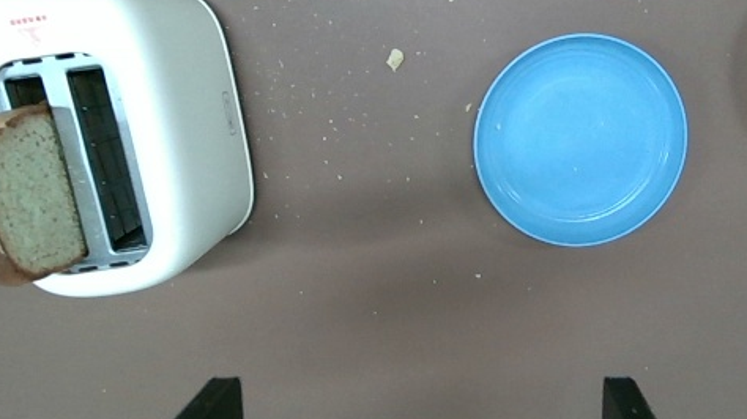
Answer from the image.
Side to side, the width of the blue plate near x=579, y=140 is about 0.198 meters.
Comparing the blue plate near x=579, y=140 and the toaster near x=128, y=59, the more distant object is the blue plate.
